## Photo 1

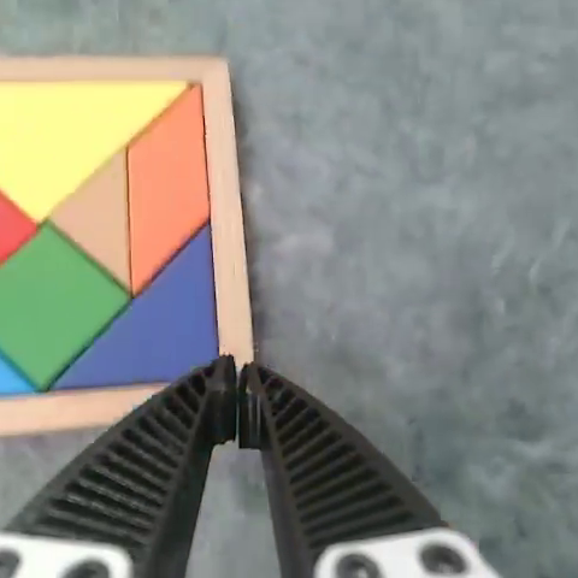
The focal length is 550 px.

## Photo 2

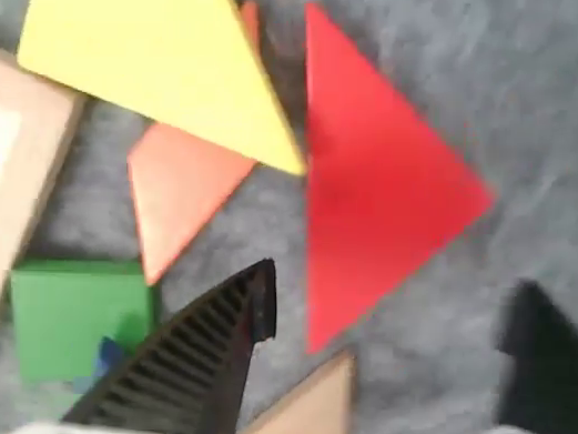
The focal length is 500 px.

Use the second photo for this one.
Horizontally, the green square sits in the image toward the left.
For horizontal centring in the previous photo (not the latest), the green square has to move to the right.
